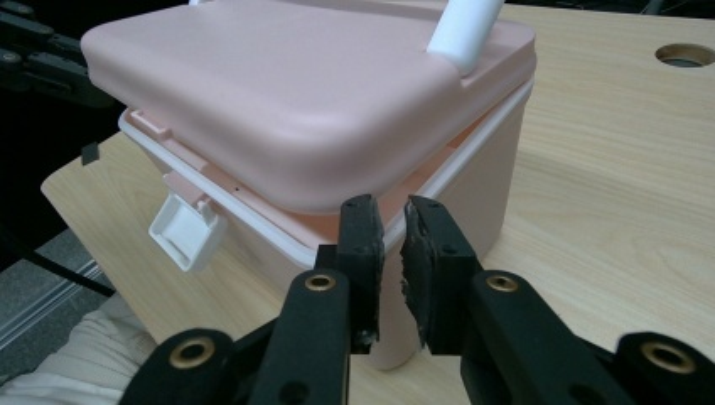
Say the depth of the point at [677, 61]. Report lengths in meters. It's 0.383 m away.
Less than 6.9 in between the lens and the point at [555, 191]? No
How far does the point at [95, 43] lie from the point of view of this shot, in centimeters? About 19.3 cm.
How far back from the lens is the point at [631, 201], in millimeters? 269 mm or so.
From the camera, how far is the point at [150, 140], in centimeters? I'd estimate 19.1 cm.
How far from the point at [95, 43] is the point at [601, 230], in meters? roughly 0.335 m
